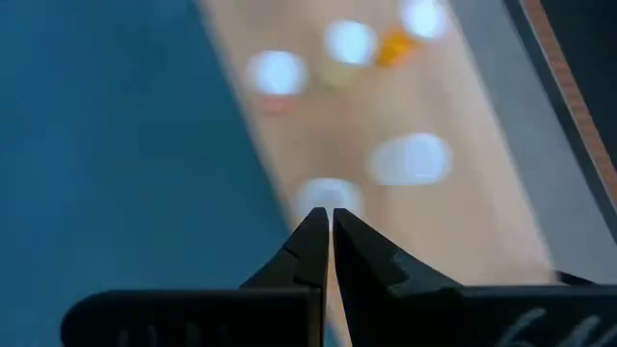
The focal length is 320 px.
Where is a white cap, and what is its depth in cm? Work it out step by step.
Location: (350, 40)
Opposite edges: (346, 63), (354, 21)
Apparent size = √((354 - 346)² + (63 - 21)²) = 43 px
Real size ≈ 2.7 cm
Depth = focal length · real size / apparent size = 320 · 2.7 / 43 = 20.1 cm
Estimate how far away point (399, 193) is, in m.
0.26
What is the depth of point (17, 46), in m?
0.25
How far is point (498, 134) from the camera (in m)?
0.27
